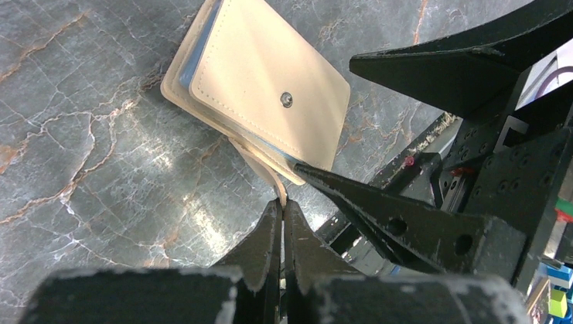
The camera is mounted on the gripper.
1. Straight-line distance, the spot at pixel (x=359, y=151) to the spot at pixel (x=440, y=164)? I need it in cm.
12.3
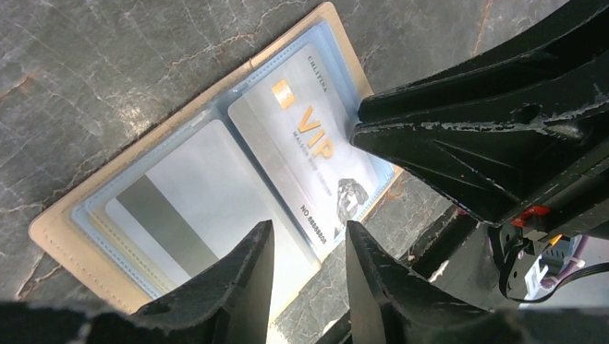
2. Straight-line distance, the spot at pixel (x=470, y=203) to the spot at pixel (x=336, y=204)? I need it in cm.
6.4
